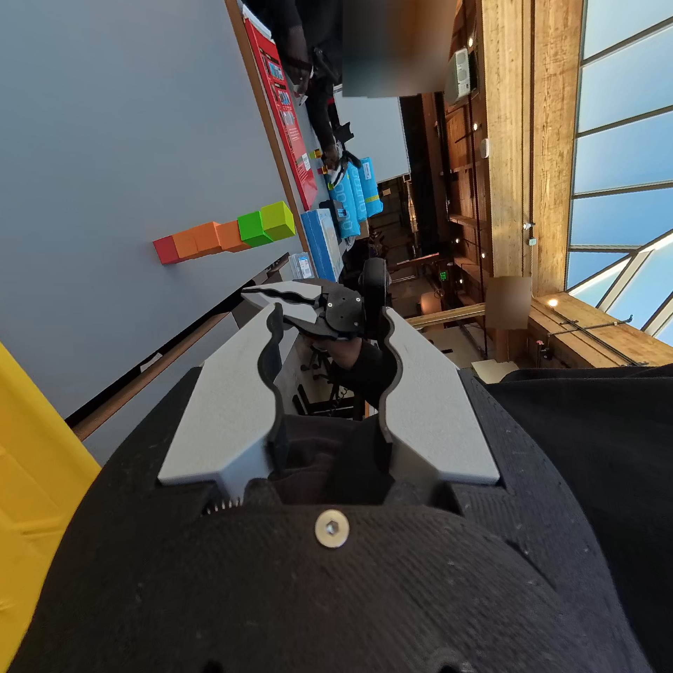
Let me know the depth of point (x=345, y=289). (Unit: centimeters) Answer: 38.7
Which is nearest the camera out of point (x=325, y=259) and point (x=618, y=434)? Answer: point (x=618, y=434)
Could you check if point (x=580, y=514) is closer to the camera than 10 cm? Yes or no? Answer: Yes.
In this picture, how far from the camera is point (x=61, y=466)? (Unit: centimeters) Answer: 11.5
